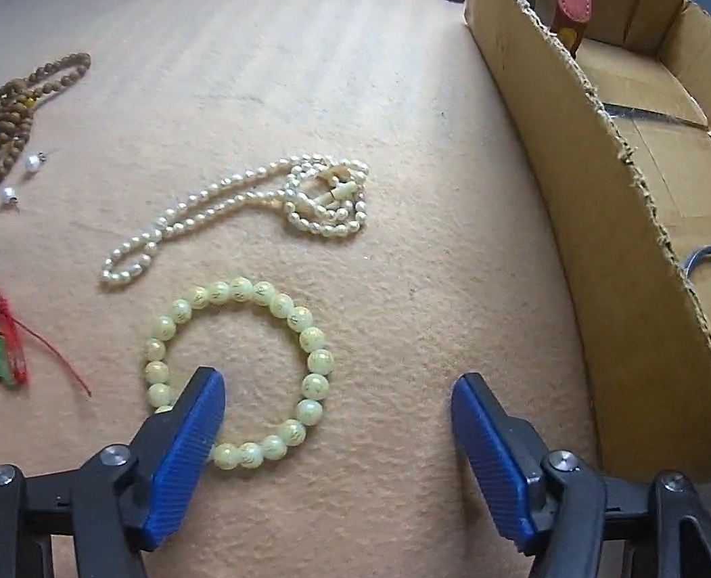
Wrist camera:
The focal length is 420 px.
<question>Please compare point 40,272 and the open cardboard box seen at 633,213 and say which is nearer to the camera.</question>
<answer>the open cardboard box seen at 633,213</answer>
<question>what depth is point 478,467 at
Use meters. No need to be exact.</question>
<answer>0.10m</answer>
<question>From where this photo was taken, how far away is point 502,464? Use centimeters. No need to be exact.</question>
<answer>8cm</answer>
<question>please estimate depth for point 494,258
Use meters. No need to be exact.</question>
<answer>0.15m</answer>
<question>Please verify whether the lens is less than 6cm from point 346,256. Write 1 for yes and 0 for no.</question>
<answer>0</answer>
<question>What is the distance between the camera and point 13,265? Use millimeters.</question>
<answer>146mm</answer>
